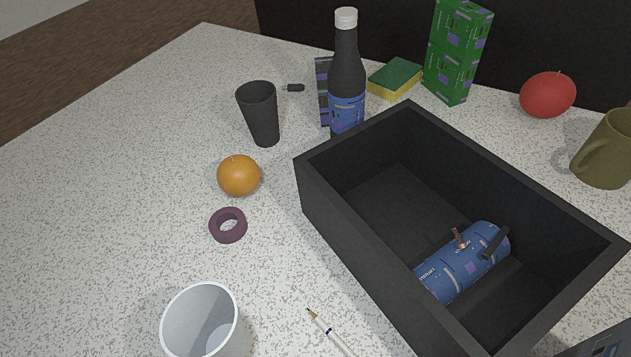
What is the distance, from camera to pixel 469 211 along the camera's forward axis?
46.9 cm

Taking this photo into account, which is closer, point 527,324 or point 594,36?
point 527,324

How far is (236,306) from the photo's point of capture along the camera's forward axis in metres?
0.327

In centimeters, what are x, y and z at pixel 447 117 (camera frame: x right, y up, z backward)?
(25.1, 11.5, -62.9)

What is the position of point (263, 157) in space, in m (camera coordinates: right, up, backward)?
(-0.093, 0.038, -0.598)

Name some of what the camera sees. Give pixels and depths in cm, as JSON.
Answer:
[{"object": "mug", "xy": [607, 154], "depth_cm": 46.2}, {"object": "plug", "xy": [293, 87], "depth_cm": 70.8}, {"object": "cup", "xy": [260, 112], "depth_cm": 54.1}, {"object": "box", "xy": [455, 49], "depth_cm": 57.9}]

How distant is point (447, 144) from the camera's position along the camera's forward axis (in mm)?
442

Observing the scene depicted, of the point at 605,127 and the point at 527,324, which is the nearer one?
the point at 527,324

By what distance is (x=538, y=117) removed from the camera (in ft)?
1.949

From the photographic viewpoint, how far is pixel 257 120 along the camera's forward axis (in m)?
0.555

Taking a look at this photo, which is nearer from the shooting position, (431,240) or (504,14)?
(431,240)

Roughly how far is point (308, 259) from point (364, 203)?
12.4cm

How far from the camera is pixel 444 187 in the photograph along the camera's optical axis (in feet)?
1.609

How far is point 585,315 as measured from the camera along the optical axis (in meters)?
0.387

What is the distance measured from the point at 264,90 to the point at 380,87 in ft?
0.785

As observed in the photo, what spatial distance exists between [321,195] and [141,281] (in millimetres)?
285

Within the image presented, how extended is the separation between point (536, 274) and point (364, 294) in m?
0.218

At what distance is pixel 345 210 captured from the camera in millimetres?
364
